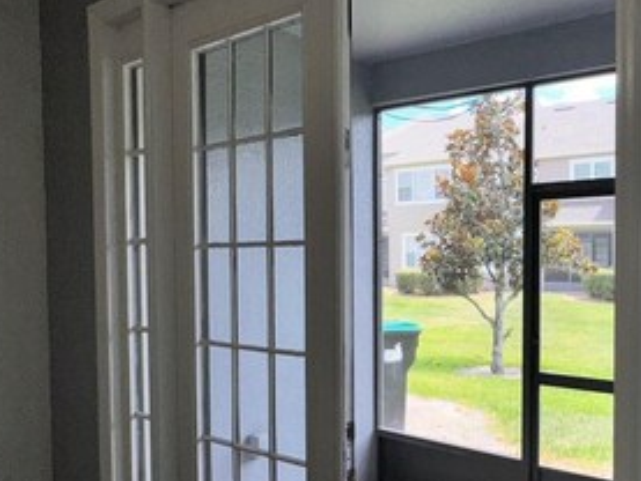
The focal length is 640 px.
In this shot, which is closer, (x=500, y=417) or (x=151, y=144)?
(x=151, y=144)

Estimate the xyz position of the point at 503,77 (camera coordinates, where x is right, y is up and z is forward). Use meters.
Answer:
(1.06, 0.93, 3.58)

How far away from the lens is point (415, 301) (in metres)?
4.40

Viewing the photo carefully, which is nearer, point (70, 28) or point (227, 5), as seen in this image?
point (227, 5)

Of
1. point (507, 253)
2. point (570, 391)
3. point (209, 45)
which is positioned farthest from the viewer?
point (507, 253)

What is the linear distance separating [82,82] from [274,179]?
1041 mm

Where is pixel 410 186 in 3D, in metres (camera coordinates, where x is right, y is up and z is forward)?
(0.65, 0.37, 4.38)

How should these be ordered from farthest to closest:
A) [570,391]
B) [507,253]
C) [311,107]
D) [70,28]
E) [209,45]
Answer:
[507,253] → [570,391] → [70,28] → [209,45] → [311,107]

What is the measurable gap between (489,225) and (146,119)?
93.8 inches

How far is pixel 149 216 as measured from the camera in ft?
7.60

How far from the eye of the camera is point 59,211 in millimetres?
2758

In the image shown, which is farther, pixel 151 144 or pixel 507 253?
pixel 507 253

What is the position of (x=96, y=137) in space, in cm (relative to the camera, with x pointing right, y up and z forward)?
(-76, 36, 251)

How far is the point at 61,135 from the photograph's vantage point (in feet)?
9.00

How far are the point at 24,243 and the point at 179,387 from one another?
3.20 ft

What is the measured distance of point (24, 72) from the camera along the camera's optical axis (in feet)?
9.24

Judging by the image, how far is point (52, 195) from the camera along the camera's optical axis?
280 centimetres

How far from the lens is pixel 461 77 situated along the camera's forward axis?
379cm

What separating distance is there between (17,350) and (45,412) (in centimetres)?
28

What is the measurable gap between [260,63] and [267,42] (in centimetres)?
7

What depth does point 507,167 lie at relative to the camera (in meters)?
3.76

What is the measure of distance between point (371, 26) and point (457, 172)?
1.07 metres

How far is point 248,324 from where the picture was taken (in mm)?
2094
